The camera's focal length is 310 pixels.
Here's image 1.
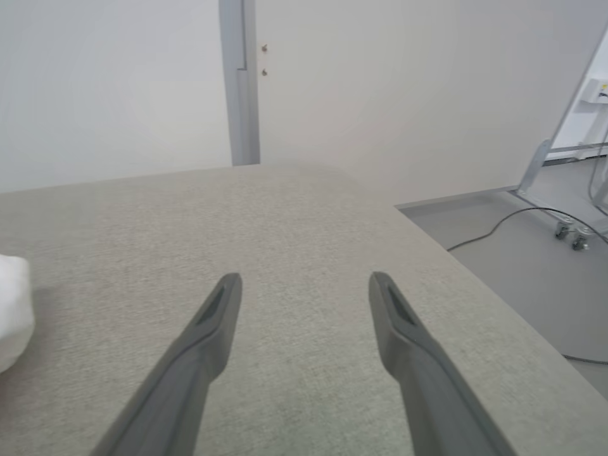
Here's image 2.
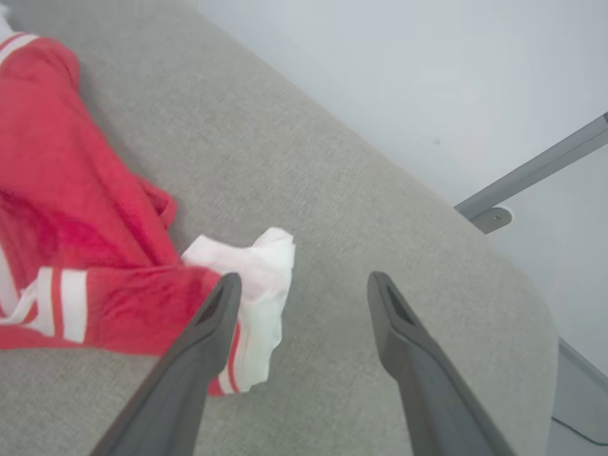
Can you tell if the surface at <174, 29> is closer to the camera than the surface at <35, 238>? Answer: No.
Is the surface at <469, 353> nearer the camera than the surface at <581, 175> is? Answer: Yes.
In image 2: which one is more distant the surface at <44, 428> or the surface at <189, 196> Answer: The surface at <189, 196>.
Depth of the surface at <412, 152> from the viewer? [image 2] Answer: 0.416 m.
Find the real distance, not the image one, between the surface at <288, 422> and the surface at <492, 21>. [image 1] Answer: 0.805 m.
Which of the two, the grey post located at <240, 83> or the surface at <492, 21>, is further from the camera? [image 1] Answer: The surface at <492, 21>.
